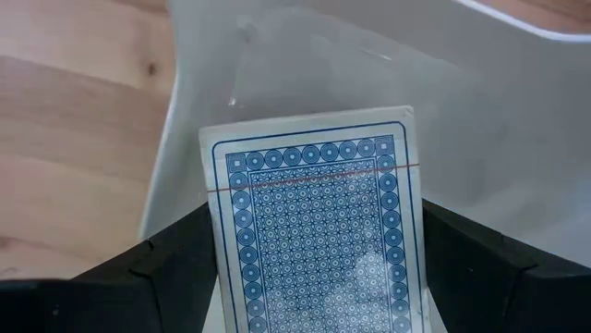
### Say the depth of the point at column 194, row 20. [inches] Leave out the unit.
4.9

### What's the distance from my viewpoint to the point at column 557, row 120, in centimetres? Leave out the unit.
13.6

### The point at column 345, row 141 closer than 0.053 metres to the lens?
No

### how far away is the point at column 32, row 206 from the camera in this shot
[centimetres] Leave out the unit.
14.7

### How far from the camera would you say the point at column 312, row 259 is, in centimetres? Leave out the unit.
8.9

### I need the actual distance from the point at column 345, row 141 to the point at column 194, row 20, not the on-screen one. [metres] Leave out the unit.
0.086

